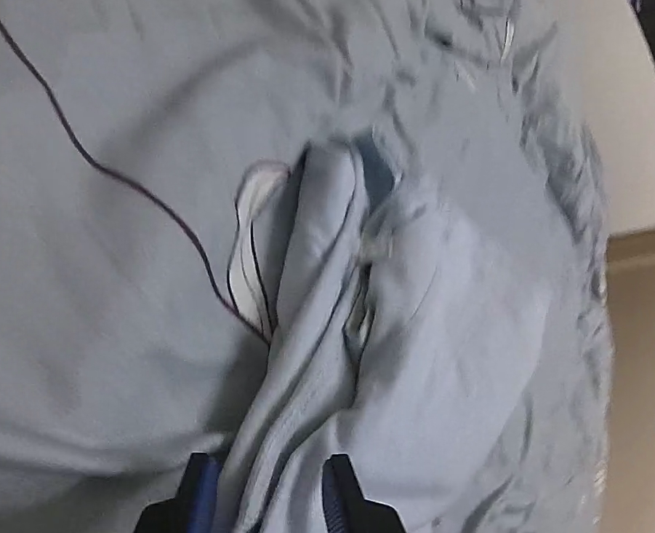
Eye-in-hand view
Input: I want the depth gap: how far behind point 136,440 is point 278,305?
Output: 70 millimetres.
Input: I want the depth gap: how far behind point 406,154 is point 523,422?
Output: 83 millimetres.
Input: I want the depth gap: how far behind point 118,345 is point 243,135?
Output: 62 millimetres.
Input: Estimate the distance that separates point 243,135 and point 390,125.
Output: 147 millimetres.
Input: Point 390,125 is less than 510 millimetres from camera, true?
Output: Yes.
